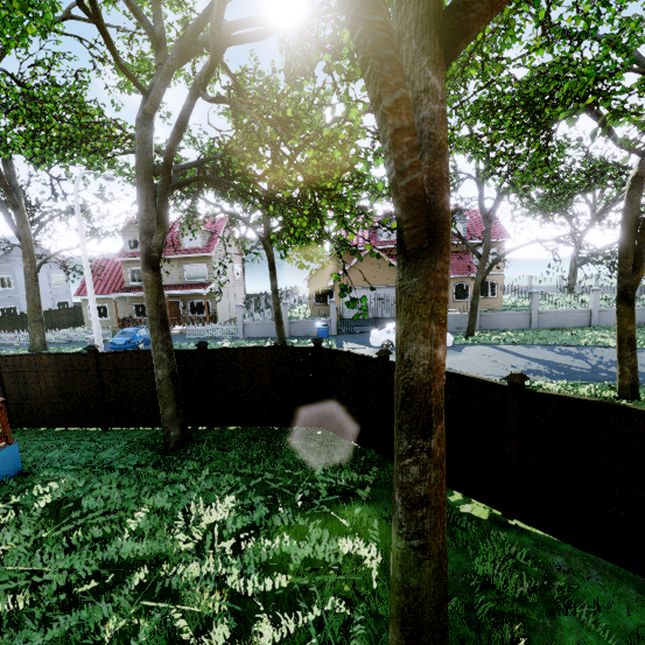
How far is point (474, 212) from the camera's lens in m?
38.0

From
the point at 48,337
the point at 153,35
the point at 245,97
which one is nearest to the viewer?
the point at 153,35

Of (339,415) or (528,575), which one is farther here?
(339,415)

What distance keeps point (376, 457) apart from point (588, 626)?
15.5 feet

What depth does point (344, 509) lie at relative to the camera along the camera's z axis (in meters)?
6.95

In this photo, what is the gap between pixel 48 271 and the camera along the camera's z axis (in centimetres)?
4152

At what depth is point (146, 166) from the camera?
8895 millimetres

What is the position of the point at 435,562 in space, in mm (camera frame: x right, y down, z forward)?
(960, 2047, 3090)

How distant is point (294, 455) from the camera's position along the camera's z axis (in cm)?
896

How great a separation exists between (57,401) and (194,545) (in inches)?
322

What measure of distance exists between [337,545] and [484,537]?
2573mm

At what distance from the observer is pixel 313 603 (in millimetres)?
4789

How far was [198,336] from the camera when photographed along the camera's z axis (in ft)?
89.9

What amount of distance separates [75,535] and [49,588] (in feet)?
2.60

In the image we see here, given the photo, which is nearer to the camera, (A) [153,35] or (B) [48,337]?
(A) [153,35]

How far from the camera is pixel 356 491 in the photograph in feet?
23.2

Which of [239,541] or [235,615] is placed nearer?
[235,615]

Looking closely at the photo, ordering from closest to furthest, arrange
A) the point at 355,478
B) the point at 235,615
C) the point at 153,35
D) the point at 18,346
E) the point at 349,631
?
the point at 349,631
the point at 235,615
the point at 355,478
the point at 153,35
the point at 18,346

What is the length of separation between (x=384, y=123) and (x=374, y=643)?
571 cm

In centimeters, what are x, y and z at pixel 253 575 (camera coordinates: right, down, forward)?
(-98, 360, 510)

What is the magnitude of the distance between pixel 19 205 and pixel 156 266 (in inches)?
874

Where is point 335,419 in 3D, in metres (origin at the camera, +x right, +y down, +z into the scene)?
(0.34, 2.63, 9.95)

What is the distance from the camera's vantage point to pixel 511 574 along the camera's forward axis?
17.7 ft
